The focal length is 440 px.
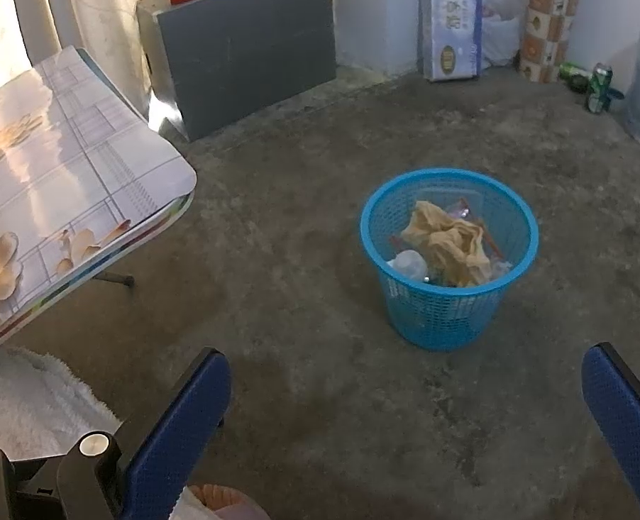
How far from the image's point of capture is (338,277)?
2.597 feet

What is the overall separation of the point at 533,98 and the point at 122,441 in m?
1.414

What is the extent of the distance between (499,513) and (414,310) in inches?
12.19

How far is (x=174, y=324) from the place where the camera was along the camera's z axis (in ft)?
2.519

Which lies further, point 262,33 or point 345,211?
point 262,33

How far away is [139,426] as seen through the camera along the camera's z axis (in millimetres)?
79

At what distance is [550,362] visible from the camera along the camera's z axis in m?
0.607

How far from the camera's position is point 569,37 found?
1177 millimetres

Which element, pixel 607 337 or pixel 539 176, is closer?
pixel 607 337

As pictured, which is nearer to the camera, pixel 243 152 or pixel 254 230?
pixel 254 230

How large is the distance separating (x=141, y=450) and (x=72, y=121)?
37.4 cm

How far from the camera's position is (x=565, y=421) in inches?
21.14

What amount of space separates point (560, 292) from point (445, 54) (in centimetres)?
88.2

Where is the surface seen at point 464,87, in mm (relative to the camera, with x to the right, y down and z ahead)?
(448, -554, 1253)

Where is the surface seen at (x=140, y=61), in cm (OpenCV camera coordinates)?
(-57.9, -58.5, 115.6)

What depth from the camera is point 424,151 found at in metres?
1.026

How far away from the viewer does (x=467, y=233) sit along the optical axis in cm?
53.2
